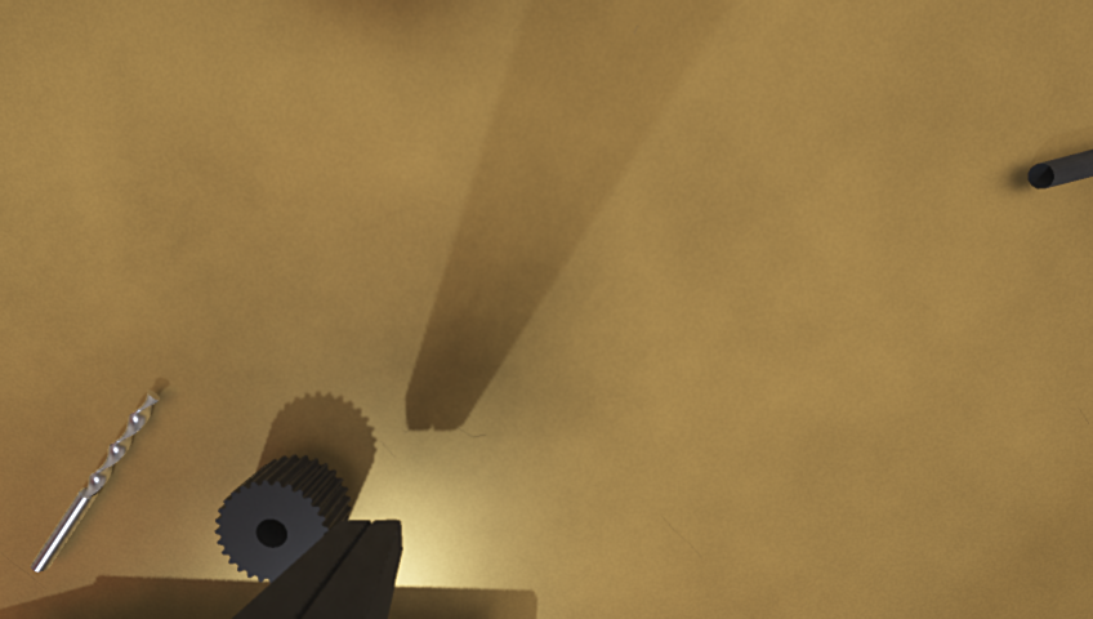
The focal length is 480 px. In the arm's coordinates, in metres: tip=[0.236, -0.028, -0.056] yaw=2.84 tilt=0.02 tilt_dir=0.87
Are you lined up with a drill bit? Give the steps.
Drill bit: pixel (92, 488)
Spot straight below the gripper: (395, 493)
Gap right in the picture ≈ -0.073 m
Gap up in the picture ≈ 0.003 m
Picture right, in the arm's axes = (cos(yaw), sin(yaw)) = (cos(2.84), sin(2.84)) = (-0.955, 0.297)
Picture up, in the arm's axes = (-sin(yaw), cos(yaw)) = (-0.297, -0.955)
Move = gap right * picture right + gap up * picture up = -0.073 * (-0.955, 0.297) + 0.003 * (-0.297, -0.955) = (0.069, -0.025) m
Goal = tip + move = (0.236, -0.028) + (0.069, -0.025) = (0.305, -0.053) m
Distance to move = sqrt(0.069^2 + (-0.025)^2) = 0.073 m
Lined up (within 0.02 m)? 0.073 >= 0.02, so no
